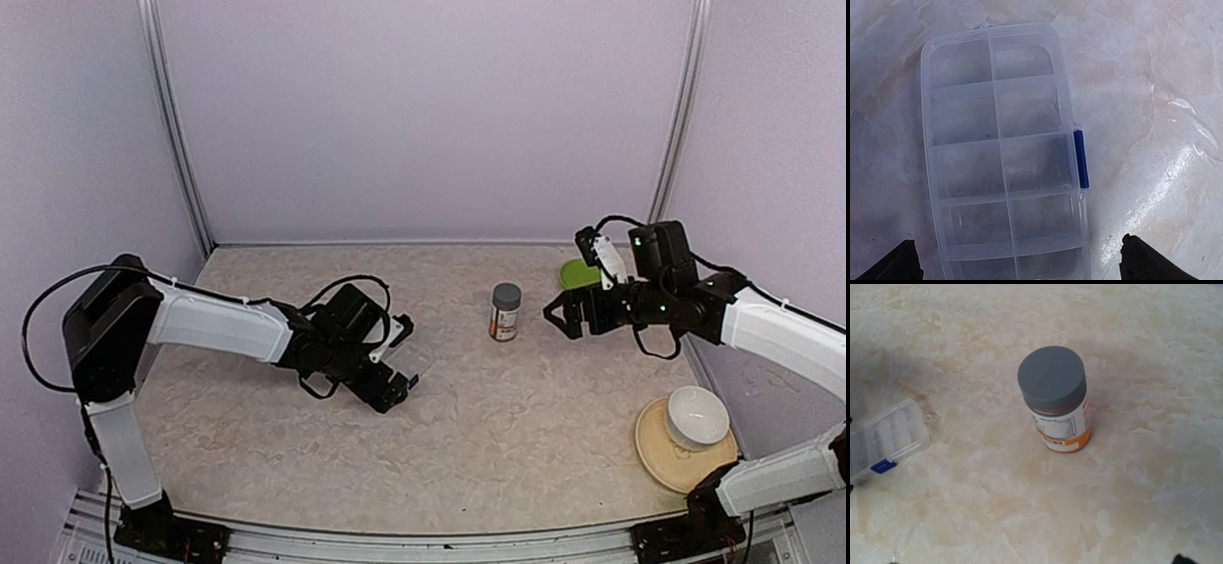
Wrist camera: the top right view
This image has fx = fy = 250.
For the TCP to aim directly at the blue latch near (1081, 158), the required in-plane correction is 2.9 centimetres to the right and 2.7 centimetres up.
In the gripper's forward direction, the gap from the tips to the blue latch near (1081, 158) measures 3.2 centimetres.
